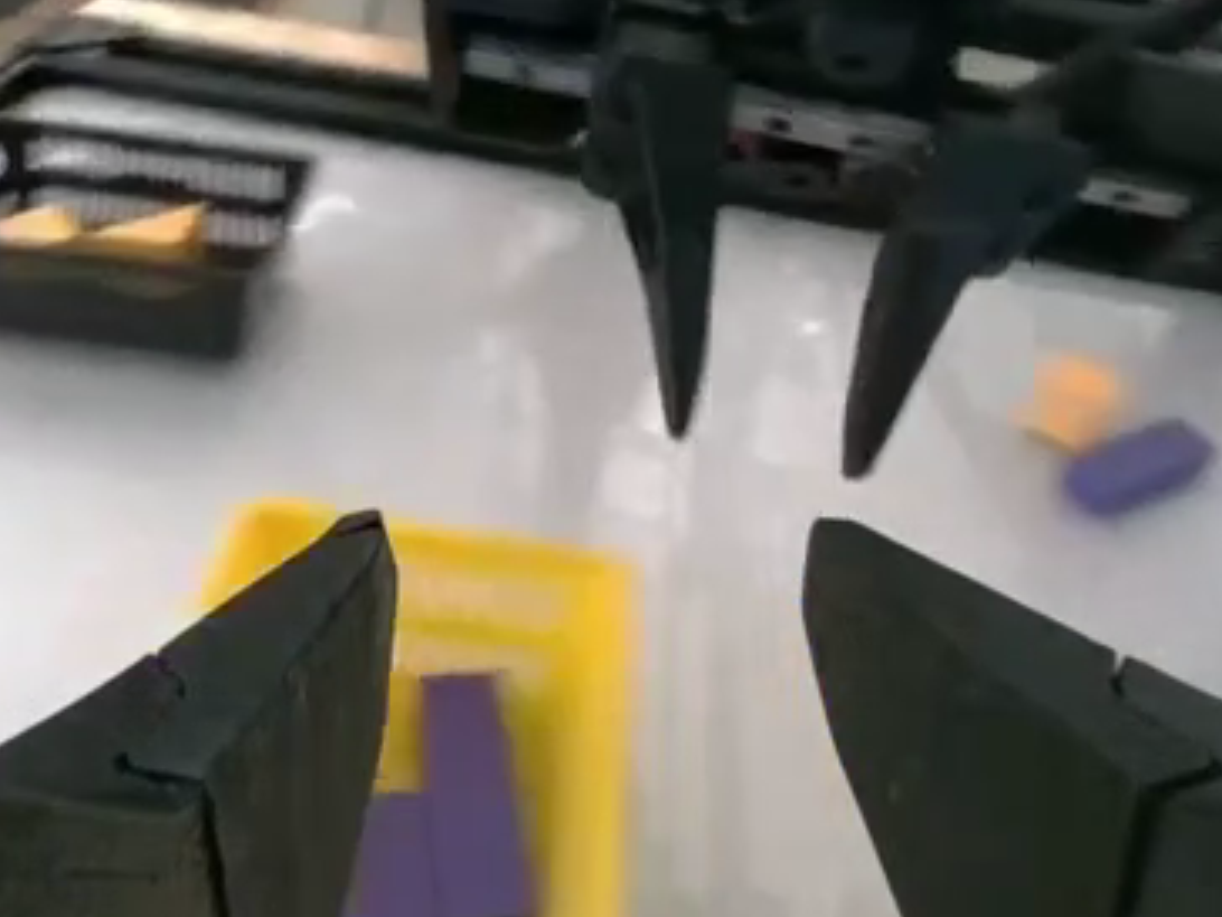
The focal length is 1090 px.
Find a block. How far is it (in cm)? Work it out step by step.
Position in the image: (478, 814)
Edges: (430, 815), (523, 803)
Apparent span = √((523 - 430)² + (815 - 803)²) = 94 px
True span ≈ 2.6 cm
Depth = focal length × true span / apparent span = 1090 × 2.6 / 94 = 30.1 cm
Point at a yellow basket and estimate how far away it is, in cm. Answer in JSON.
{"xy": [515, 602], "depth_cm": 33.9}
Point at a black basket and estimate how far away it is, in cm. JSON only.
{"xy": [82, 293], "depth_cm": 47.0}
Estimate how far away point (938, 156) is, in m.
0.22
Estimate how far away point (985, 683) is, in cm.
7.3
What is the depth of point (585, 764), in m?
0.29
